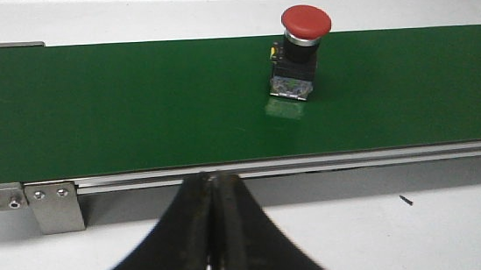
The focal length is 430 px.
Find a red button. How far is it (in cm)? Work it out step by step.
Position in the image: (304, 21)
Edges: (282, 22), (330, 22)
Size in pixels = 330 - 282 = 48 px
True size: about 3.7 cm
Depth = focal length * true size / size in pixels = 430 * 3.7 / 48 = 33.1 cm
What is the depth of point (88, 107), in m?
0.36
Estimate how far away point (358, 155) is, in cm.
34.6
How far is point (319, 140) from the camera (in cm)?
34.8
